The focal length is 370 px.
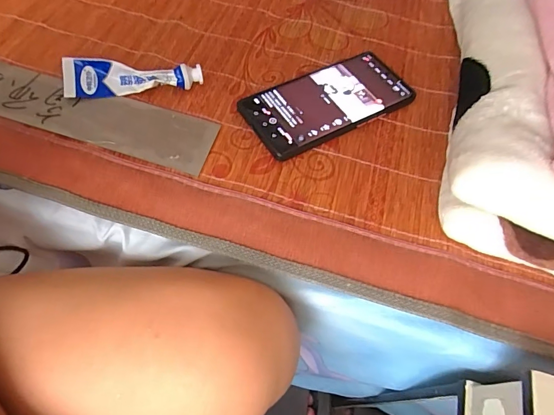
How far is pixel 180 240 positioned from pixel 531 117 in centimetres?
27.3

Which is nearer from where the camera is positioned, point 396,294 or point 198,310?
point 198,310

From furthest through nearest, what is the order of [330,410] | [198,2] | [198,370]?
[330,410] → [198,2] → [198,370]

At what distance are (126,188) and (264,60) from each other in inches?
8.06

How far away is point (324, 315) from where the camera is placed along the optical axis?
0.30 meters

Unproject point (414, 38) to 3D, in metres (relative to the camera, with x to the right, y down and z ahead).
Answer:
(0.160, -0.198, 0.453)

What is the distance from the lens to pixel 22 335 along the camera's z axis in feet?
0.75

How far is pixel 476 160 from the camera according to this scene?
0.27m

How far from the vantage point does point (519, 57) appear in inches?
12.94

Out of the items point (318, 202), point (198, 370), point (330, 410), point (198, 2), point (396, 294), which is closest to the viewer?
point (198, 370)

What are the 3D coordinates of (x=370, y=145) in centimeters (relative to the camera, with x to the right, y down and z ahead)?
(8.4, -5.6, 34.6)

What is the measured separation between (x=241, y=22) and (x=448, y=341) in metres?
0.38

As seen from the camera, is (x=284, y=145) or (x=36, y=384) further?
(x=284, y=145)

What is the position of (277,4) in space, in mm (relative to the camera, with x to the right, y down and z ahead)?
(-1, -247, 457)

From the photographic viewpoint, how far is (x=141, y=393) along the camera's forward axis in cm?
20.7

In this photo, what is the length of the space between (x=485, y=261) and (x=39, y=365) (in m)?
0.32

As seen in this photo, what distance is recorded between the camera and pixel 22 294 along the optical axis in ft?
0.82

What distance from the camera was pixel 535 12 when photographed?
35.9cm

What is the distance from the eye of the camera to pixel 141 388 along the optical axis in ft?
0.68

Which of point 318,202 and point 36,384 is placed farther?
point 318,202

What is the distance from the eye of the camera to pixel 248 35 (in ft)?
1.36

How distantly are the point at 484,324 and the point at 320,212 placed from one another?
0.457 feet

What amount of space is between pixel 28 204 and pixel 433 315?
0.33m
